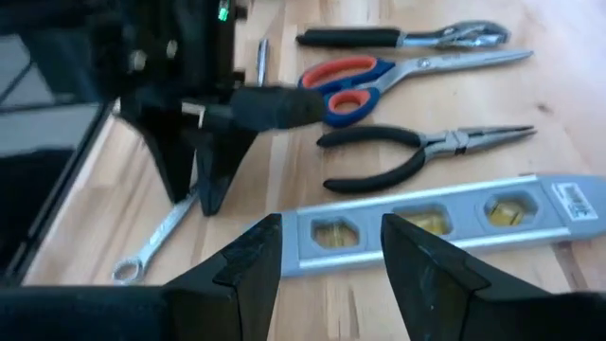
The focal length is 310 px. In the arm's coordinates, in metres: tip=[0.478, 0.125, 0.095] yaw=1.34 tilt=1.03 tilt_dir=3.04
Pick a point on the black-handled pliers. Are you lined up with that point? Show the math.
Black-handled pliers: at (453, 142)
Spot straight below the gripper: (355, 297)
Error right in the image ≈ 0.080 m
Error up in the image ≈ 0.099 m
Image right, in the arm's axes = (cos(yaw), sin(yaw)) = (cos(1.34), sin(1.34)) = (0.229, 0.973)
Image up, in the arm's axes = (-sin(yaw), cos(yaw)) = (-0.973, 0.229)
Move = error right × image right + error up × image up = 0.080 × (0.229, 0.973) + 0.099 × (-0.973, 0.229) = (-0.078, 0.101) m
New position = tip + move = (0.478, 0.125) + (-0.078, 0.101) = (0.400, 0.226) m
Distance to move = √((-0.078)² + 0.101²) = 0.128 m
Lined up (within 0.02 m)? 0.128 ≥ 0.02, so no
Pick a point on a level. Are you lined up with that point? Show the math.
Level: at (531, 209)
Spot straight below the gripper: (355, 297)
Error right in the image ≈ 0.109 m
Error up in the image ≈ 0.041 m
Image right, in the arm's axes = (cos(yaw), sin(yaw)) = (cos(1.34), sin(1.34)) = (0.229, 0.973)
Image up, in the arm's axes = (-sin(yaw), cos(yaw)) = (-0.973, 0.229)
Move = error right × image right + error up × image up = 0.109 × (0.229, 0.973) + 0.041 × (-0.973, 0.229) = (-0.015, 0.115) m
New position = tip + move = (0.478, 0.125) + (-0.015, 0.115) = (0.463, 0.240) m
Distance to move = √((-0.015)² + 0.115²) = 0.116 m
Lined up (within 0.02 m)? 0.116 ≥ 0.02, so no
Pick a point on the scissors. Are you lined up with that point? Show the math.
Scissors: at (352, 80)
Spot straight below the gripper: (355, 297)
Error right in the image ≈ 0.017 m
Error up in the image ≈ 0.179 m
Image right, in the arm's axes = (cos(yaw), sin(yaw)) = (cos(1.34), sin(1.34)) = (0.229, 0.973)
Image up, in the arm's axes = (-sin(yaw), cos(yaw)) = (-0.973, 0.229)
Move = error right × image right + error up × image up = 0.017 × (0.229, 0.973) + 0.179 × (-0.973, 0.229) = (-0.170, 0.058) m
New position = tip + move = (0.478, 0.125) + (-0.170, 0.058) = (0.308, 0.183) m
Distance to move = √((-0.170)² + 0.058²) = 0.180 m
Lined up (within 0.02 m)? 0.180 ≥ 0.02, so no
